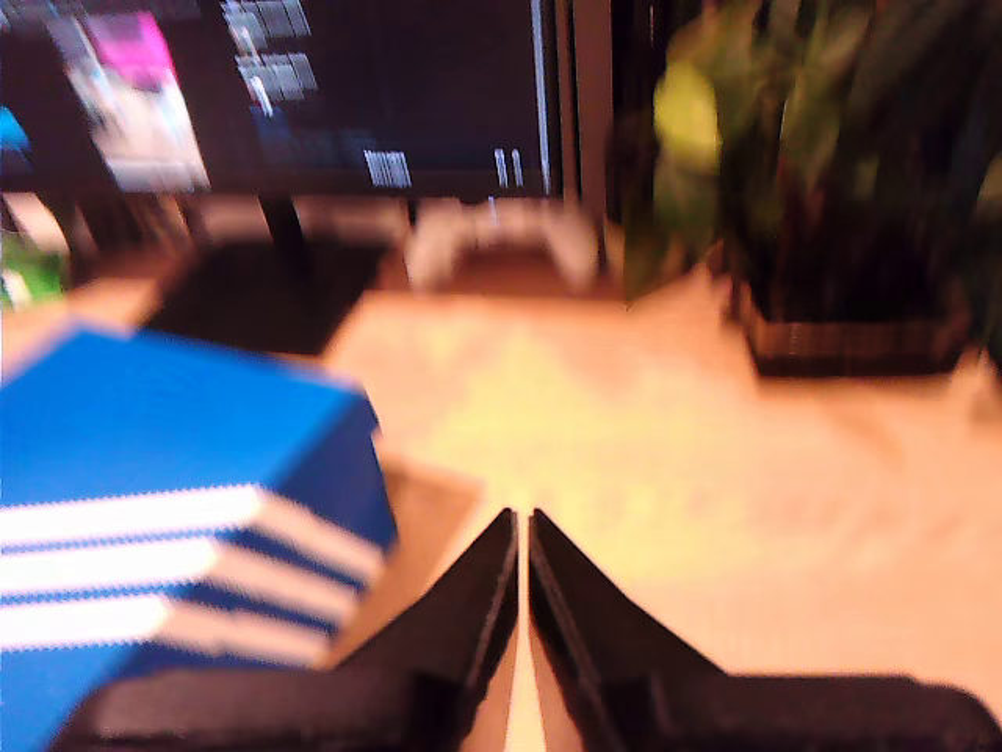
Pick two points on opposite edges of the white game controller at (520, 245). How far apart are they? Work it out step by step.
Actual size ≈ 15.6 cm
Edges: (407, 244), (597, 246)
Apparent size = sqrt((597 - 407)^2 + (246 - 244)^2) = 190 px
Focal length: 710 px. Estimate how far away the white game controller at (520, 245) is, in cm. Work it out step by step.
Distance from the camera = focal length * actual size / apparent size = 710 * 15.6 / 190 = 58.3 cm
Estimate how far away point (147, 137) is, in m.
0.485
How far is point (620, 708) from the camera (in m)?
0.064
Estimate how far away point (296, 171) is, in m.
0.473
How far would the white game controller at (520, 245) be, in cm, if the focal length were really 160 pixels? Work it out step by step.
Distance from the camera = focal length * actual size / apparent size = 160 * 15.6 / 190 = 13.1 cm
